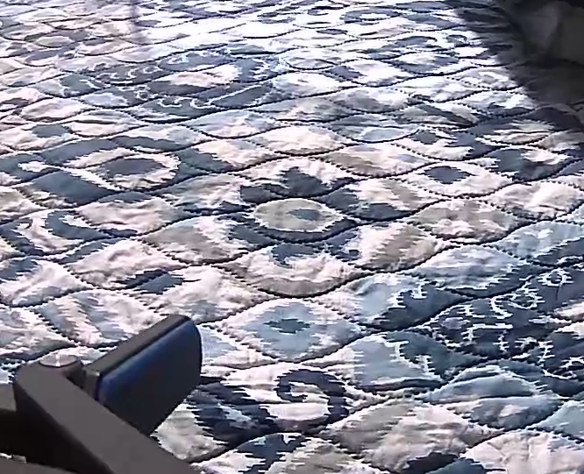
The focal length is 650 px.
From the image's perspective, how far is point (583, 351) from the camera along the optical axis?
349mm

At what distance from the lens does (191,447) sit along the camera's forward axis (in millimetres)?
317

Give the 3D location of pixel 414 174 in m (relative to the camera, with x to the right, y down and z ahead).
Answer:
(0.090, -0.046, 0.475)

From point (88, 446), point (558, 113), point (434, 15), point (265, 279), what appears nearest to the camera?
point (88, 446)

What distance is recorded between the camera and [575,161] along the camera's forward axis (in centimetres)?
48.4

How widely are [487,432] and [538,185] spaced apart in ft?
0.716

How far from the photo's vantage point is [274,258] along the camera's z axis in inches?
16.33

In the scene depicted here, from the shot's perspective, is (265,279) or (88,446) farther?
(265,279)

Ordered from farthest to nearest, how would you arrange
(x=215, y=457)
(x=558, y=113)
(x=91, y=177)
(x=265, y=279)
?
(x=558, y=113), (x=91, y=177), (x=265, y=279), (x=215, y=457)

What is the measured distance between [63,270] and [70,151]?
0.136 meters

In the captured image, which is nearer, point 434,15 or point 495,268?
point 495,268

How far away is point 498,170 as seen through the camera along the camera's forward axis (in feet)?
1.573

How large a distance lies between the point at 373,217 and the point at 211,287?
122mm

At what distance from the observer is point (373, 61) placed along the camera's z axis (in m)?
0.609

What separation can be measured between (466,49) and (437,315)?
359 millimetres

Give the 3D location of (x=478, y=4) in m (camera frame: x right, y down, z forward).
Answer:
(0.217, -0.277, 0.721)

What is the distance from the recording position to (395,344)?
36.4 centimetres

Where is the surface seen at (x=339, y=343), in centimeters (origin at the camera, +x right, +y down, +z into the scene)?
(2.6, 6.0, 36.7)

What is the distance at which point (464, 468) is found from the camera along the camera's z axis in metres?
0.306

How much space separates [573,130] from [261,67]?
294mm

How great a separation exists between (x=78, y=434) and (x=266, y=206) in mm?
376

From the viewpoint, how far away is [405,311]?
379 mm

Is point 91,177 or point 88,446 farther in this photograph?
point 91,177
